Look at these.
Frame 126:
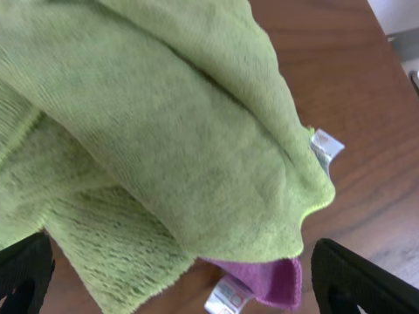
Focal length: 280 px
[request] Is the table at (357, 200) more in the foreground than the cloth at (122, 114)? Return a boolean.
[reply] false
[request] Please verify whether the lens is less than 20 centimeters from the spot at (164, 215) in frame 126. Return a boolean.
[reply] true
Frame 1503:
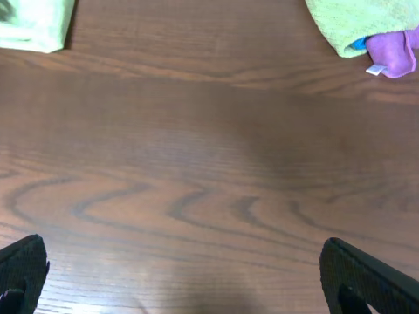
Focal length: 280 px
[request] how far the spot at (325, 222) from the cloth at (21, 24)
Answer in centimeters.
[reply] 57.8 centimeters
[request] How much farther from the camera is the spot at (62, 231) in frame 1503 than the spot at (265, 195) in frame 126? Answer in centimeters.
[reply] 21.4 centimeters
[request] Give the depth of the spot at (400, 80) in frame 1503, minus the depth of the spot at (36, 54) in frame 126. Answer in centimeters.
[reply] 39.8 centimeters
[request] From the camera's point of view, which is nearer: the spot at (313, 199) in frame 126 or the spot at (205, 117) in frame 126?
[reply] the spot at (205, 117) in frame 126
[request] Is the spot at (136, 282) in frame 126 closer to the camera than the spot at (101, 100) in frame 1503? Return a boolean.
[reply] true
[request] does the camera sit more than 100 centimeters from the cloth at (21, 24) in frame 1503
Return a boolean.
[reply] false
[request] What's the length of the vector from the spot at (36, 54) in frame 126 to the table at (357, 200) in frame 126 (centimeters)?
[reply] 25.6 centimeters
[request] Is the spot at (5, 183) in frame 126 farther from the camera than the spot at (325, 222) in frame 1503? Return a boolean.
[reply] false
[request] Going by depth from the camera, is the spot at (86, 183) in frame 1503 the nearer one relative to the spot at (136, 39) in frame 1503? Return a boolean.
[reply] true
